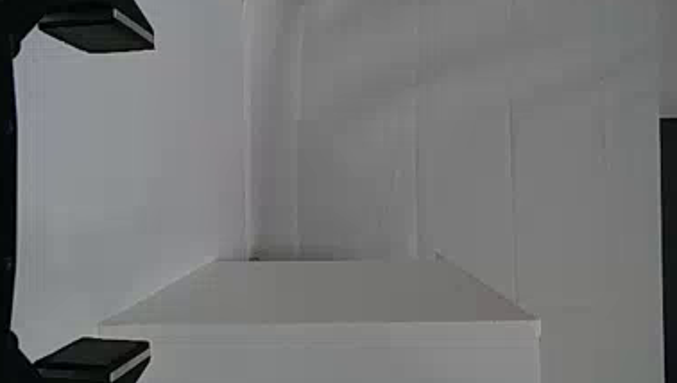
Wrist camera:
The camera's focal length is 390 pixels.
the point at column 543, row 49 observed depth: 925 millimetres
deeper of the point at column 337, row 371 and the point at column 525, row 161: the point at column 525, row 161
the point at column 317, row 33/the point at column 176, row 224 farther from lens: the point at column 317, row 33
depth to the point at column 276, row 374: 347 millimetres
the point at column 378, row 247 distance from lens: 917 millimetres
